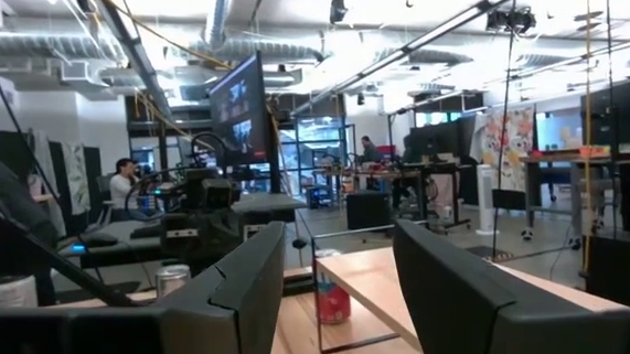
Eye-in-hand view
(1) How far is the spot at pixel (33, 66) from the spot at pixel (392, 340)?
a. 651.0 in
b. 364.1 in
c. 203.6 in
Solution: c
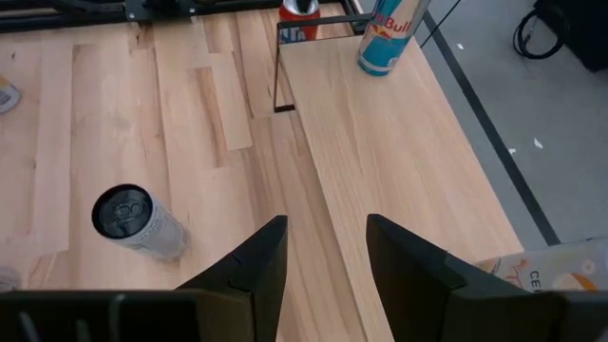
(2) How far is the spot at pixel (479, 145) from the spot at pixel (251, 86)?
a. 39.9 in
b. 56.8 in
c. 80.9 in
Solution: b
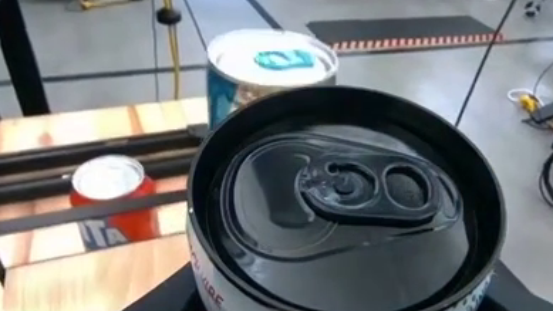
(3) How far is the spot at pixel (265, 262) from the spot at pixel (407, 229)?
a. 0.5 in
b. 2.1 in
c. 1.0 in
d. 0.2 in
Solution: c
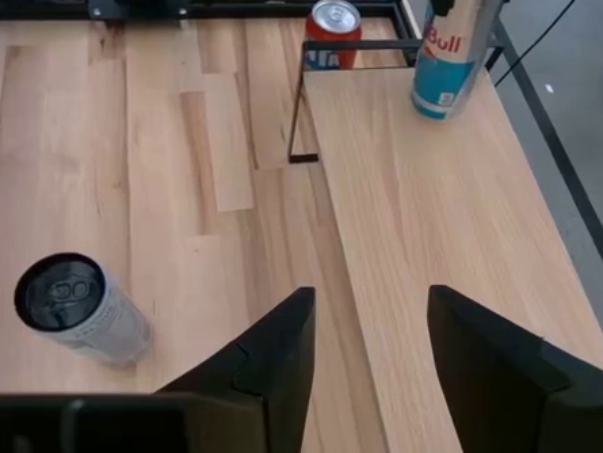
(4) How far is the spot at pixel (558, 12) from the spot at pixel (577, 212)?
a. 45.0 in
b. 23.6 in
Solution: a
